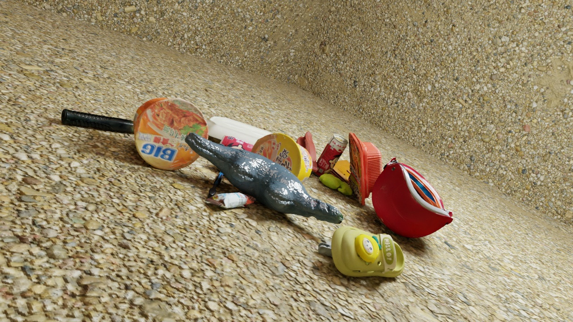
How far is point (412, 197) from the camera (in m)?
0.99
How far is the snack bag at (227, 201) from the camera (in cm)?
80.6
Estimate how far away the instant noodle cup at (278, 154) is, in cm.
100.4
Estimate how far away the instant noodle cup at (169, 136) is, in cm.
87.7
